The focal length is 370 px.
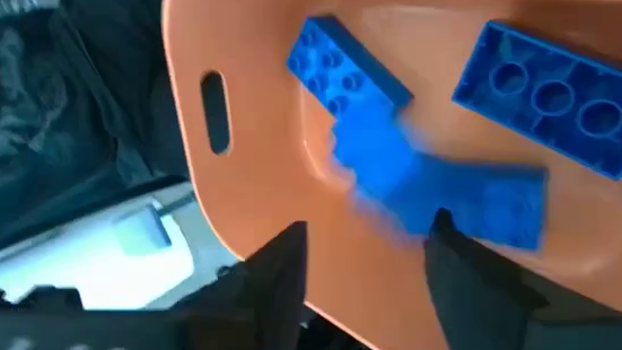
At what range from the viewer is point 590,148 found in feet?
0.38

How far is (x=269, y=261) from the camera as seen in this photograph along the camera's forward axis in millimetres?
78

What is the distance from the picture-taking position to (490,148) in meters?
0.16

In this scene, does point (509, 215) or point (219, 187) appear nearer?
point (509, 215)

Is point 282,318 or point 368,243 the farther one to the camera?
point 368,243

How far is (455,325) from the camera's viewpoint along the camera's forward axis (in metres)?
0.08

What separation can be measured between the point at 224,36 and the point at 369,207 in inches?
4.80

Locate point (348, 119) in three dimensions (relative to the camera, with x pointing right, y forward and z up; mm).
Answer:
(19, 184, 28)

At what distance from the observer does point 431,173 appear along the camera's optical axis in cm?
15.4

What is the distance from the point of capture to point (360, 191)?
212 millimetres

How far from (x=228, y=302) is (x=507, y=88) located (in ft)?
0.40

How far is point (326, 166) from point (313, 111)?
0.04m

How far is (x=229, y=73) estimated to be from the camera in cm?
19.0

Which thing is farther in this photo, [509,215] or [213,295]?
[509,215]

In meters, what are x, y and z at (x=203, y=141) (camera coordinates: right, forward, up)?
(-0.056, 0.196, 0.018)

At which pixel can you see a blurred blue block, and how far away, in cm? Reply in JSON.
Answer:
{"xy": [428, 187], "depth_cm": 15.8}

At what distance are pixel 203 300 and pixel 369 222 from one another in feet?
0.51

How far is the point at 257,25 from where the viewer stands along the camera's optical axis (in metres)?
0.18
